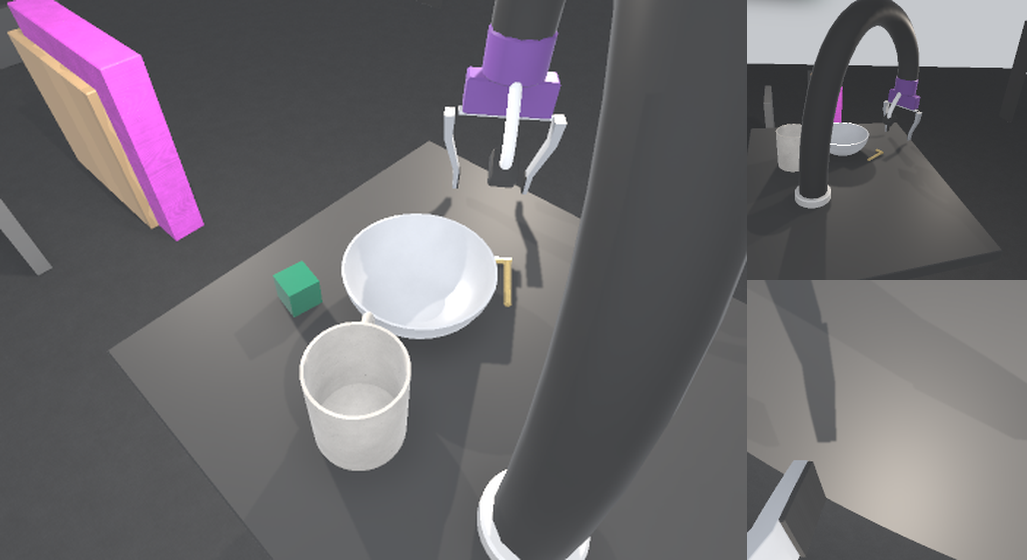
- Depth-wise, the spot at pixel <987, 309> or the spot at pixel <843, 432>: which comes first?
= spot at pixel <987, 309>
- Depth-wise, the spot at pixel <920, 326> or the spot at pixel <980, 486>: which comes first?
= spot at pixel <920, 326>
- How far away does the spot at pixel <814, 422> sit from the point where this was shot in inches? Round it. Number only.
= 4
